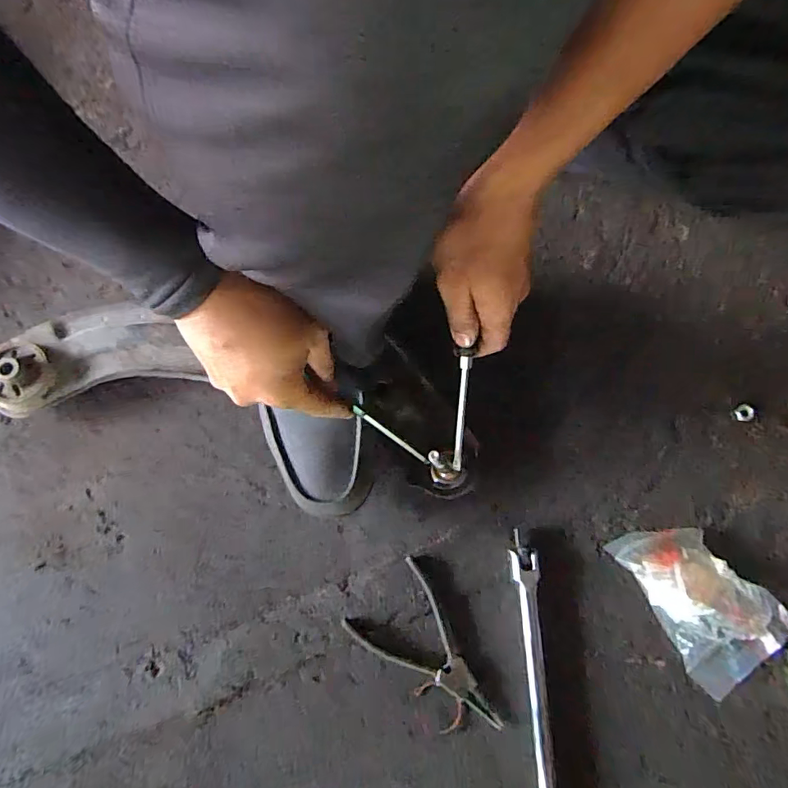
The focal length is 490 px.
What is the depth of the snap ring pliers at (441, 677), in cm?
47.9
